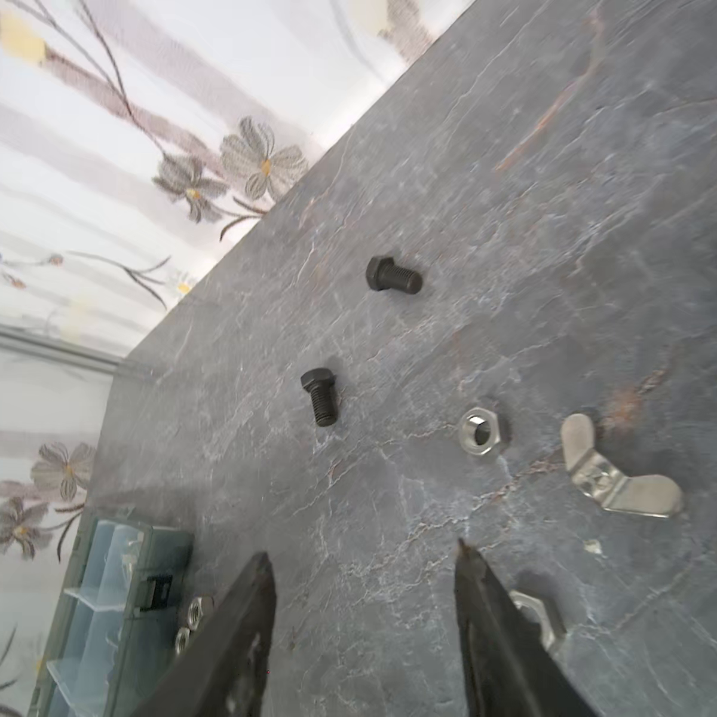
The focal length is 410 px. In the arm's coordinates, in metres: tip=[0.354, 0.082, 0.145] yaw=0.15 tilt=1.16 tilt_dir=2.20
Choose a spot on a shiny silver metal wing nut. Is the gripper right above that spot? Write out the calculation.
Shiny silver metal wing nut: pixel (624, 494)
Going straight down, the gripper lands at: (580, 570)
Error right in the picture ~ 0.028 m
Error up in the picture ~ 0.025 m
Picture right, in the arm's axes = (cos(yaw), sin(yaw)) = (cos(0.15), sin(0.15)) = (0.989, 0.149)
Picture up, in the arm's axes = (-sin(yaw), cos(yaw)) = (-0.149, 0.989)
Move = error right * picture right + error up * picture up = 0.028 * (0.989, 0.149) + 0.025 * (-0.149, 0.989) = (0.024, 0.029) m
Target = tip + move = (0.354, 0.082) + (0.024, 0.029) = (0.378, 0.111) m
Distance to move = sqrt(0.024**2 + 0.029**2) = 0.038 m
Lined up (within 0.02 m)? 0.038 >= 0.02, so no
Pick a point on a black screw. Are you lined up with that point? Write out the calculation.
Black screw: pixel (385, 275)
Going straight down, the gripper lands at: (580, 570)
Error right in the picture ~ -0.084 m
Error up in the picture ~ 0.182 m
Picture right, in the arm's axes = (cos(yaw), sin(yaw)) = (cos(0.15), sin(0.15)) = (0.989, 0.149)
Picture up, in the arm's axes = (-sin(yaw), cos(yaw)) = (-0.149, 0.989)
Move = error right * picture right + error up * picture up = -0.084 * (0.989, 0.149) + 0.182 * (-0.149, 0.989) = (-0.110, 0.167) m
Target = tip + move = (0.354, 0.082) + (-0.110, 0.167) = (0.244, 0.249) m
Distance to move = sqrt((-0.110)**2 + 0.167**2) = 0.200 m
Lined up (within 0.02 m)? 0.200 >= 0.02, so no
